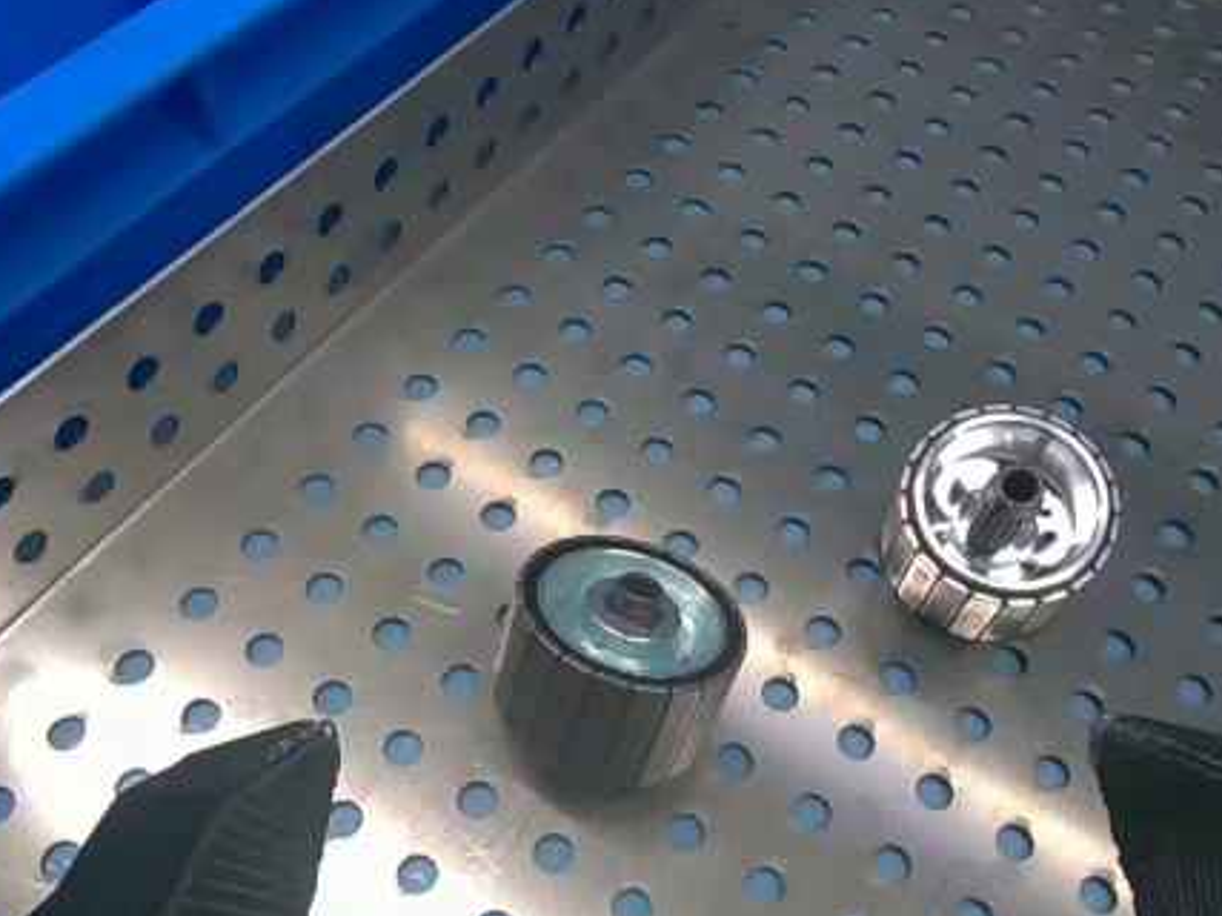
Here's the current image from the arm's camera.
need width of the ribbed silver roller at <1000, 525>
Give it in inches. around 1.6 inches
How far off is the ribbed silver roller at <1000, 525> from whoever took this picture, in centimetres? around 21.1 centimetres
